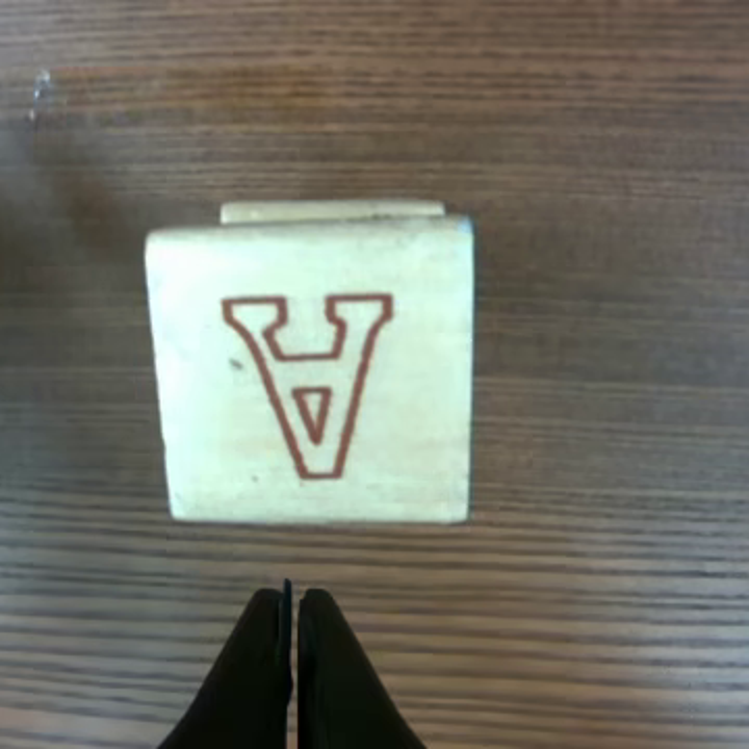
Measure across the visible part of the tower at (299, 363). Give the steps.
True size ≈ 3.0 cm
Edges: (155, 363), (471, 363)
Apparent size = 471 - 155 = 316 px
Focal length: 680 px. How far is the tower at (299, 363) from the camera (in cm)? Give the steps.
Depth = focal length × true size / apparent size = 680 × 3.0 / 316 = 6.5 cm
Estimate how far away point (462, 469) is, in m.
0.066
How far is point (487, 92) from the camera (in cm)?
19.4
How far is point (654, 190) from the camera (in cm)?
19.7
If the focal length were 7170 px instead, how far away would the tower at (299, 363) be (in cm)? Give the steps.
Depth = focal length × true size / apparent size = 7170 × 3.0 / 316 = 68.1 cm
